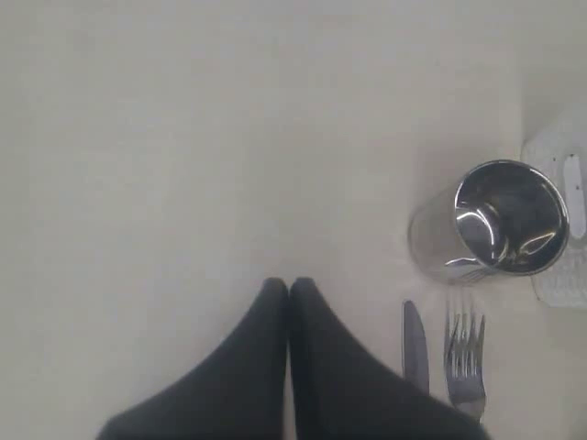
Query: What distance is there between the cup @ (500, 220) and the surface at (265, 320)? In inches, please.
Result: 10.5
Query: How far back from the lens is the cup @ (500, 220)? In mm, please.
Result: 312
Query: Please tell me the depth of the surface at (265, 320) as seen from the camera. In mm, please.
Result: 90
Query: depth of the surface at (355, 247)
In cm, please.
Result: 32.8
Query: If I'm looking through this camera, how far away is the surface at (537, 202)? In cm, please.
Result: 27.6
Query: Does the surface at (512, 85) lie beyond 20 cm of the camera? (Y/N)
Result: Y
